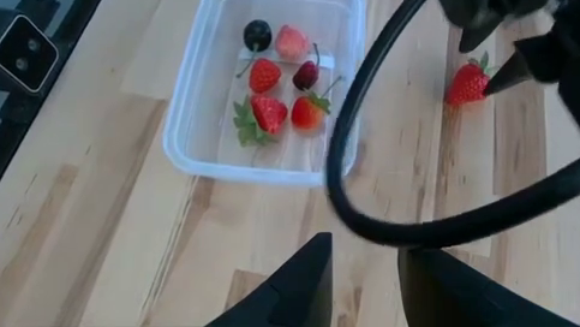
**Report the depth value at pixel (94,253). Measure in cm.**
27.9 cm

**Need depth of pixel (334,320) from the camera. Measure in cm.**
25.5 cm

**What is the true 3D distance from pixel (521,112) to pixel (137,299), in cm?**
32.5 cm

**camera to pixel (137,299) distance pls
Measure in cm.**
26.6 cm

